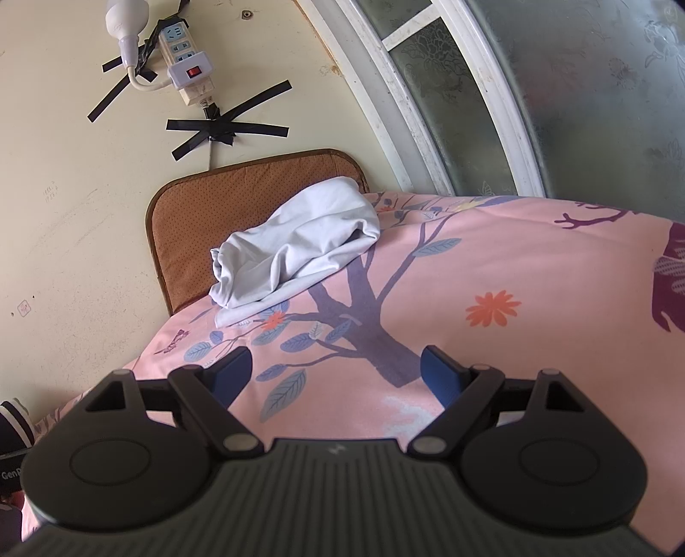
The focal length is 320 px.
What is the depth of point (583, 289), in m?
0.142
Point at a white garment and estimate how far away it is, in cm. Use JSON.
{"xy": [329, 223], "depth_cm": 31.2}
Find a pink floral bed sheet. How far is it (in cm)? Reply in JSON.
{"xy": [517, 285], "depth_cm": 17.8}
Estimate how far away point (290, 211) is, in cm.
42.7
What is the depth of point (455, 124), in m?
0.448
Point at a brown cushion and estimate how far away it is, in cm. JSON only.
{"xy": [196, 211], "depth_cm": 47.4}
